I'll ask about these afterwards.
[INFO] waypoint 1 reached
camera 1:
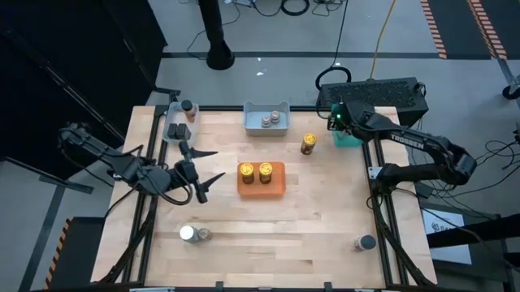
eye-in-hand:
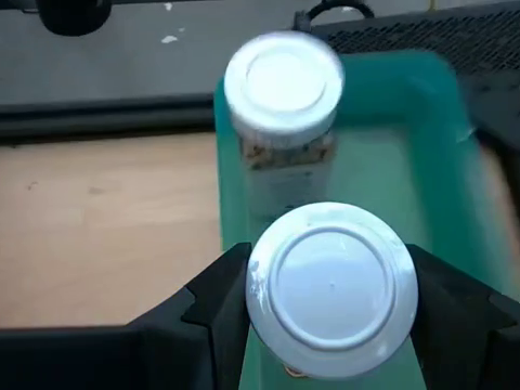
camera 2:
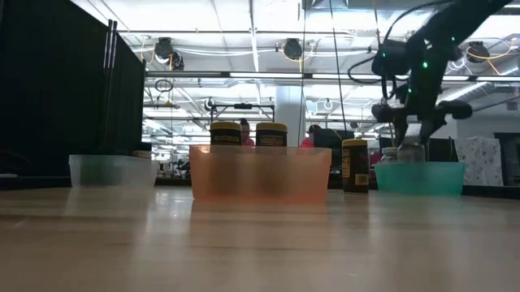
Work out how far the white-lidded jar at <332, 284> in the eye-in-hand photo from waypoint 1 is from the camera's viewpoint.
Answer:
0.085 m
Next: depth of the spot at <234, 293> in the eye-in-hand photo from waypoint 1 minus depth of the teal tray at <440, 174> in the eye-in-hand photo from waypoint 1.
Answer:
-0.119 m
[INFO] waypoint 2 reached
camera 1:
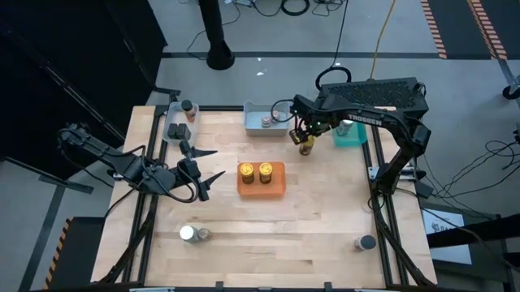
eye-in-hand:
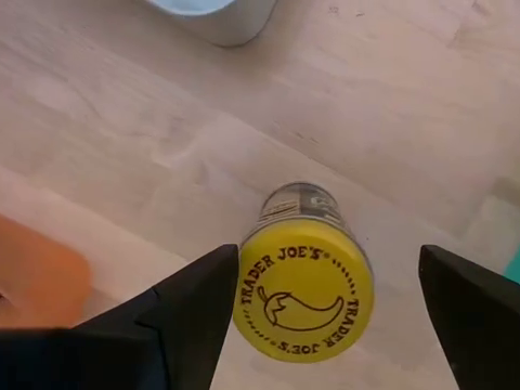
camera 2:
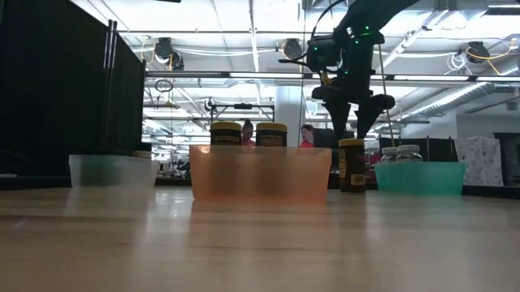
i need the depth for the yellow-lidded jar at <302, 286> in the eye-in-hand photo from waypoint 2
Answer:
0.109 m
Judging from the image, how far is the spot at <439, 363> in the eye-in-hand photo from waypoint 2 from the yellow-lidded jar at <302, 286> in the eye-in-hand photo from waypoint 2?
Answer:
0.177 m
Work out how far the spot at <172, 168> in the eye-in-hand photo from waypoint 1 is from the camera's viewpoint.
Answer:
0.246 m
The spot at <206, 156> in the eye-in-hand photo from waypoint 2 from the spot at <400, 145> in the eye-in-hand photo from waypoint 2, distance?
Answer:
0.117 m
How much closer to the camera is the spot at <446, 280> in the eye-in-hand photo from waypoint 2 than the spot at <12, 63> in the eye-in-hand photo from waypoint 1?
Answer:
1.305 m
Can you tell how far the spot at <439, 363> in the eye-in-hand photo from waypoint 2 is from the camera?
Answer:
0.223 m
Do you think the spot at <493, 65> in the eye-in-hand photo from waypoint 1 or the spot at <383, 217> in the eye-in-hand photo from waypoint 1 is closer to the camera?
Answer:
the spot at <383, 217> in the eye-in-hand photo from waypoint 1
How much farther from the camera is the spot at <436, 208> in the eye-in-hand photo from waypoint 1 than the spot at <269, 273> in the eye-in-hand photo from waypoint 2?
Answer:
0.091 m
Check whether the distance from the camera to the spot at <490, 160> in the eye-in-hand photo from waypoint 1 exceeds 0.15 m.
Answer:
yes
